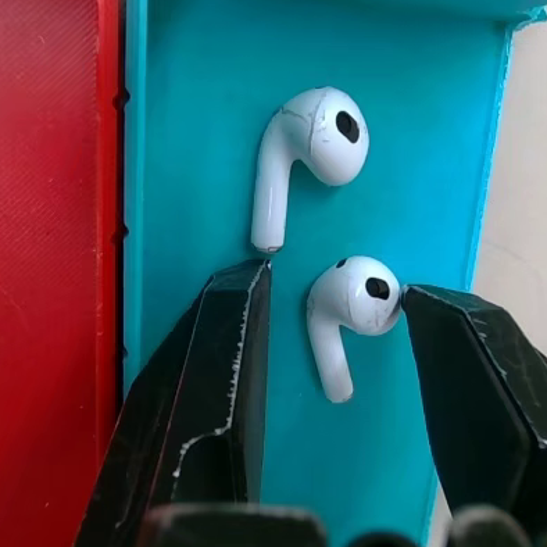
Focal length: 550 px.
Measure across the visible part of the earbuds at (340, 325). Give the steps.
True span: about 2.5 cm
Edge pixels: (316, 366), (379, 261)
Span in the image = sqrt((379 - 316)^2 + (366 - 261)^2) = 122 px
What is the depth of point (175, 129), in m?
0.094
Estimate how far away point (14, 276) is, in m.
0.094
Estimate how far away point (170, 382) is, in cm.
7.4
